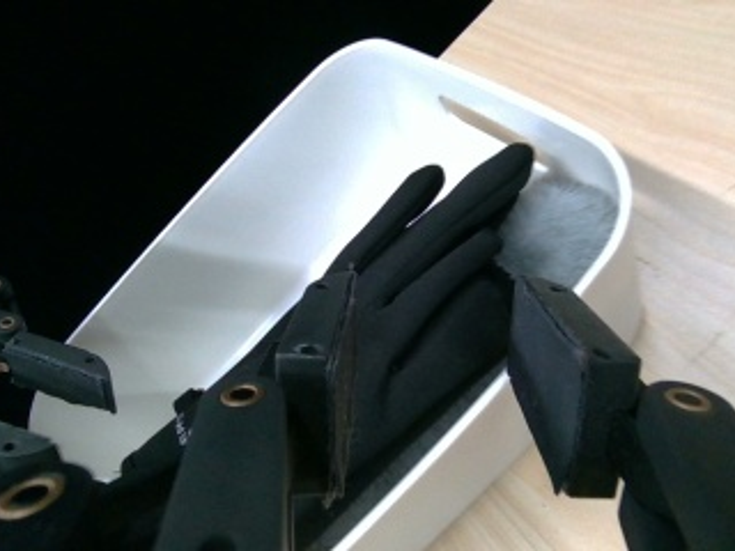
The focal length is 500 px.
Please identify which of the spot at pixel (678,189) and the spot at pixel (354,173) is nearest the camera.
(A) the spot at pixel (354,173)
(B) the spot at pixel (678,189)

(B) the spot at pixel (678,189)

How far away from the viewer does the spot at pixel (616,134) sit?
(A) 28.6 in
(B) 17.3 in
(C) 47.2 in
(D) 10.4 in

(D) 10.4 in

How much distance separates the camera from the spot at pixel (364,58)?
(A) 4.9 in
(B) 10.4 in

(B) 10.4 in

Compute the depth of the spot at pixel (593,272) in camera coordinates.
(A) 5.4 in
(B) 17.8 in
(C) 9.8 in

(A) 5.4 in

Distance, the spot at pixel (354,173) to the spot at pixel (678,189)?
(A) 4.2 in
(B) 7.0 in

(B) 7.0 in

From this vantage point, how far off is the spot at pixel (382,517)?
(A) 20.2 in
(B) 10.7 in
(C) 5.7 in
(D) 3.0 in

(C) 5.7 in

